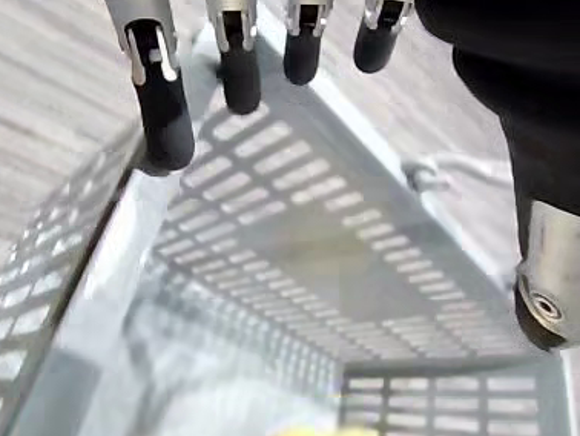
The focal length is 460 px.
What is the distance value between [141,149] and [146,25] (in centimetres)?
4.4

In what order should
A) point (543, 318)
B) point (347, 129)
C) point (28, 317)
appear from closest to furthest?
point (28, 317) < point (543, 318) < point (347, 129)

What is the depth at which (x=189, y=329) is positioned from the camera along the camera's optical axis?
0.377m

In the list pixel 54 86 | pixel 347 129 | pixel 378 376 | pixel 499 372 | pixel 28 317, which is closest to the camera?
pixel 28 317

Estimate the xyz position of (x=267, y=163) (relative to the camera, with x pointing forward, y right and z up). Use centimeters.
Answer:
(25.9, -1.3, 3.1)

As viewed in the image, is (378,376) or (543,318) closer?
(543,318)

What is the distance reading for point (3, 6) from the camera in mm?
756

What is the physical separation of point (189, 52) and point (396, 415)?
0.378 m

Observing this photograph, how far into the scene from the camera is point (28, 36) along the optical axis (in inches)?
30.13

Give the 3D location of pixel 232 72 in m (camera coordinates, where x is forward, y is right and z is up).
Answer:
(0.176, -0.022, 0.056)

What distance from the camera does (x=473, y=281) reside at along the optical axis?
306 millimetres

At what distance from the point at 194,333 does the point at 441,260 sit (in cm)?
20.2

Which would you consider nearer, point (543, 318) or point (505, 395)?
point (543, 318)

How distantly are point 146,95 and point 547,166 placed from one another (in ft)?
0.367

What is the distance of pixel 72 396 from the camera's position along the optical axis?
0.397 feet

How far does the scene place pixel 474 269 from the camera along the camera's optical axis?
11.65 inches

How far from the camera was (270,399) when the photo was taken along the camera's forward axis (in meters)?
0.410

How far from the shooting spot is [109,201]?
0.471ft

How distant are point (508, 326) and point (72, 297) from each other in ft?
0.993

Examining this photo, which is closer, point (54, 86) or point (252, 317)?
point (252, 317)

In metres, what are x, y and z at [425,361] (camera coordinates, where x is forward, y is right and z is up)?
(0.427, 0.121, -0.127)

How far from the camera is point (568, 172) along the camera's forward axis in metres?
0.106

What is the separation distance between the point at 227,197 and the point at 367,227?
0.293 feet
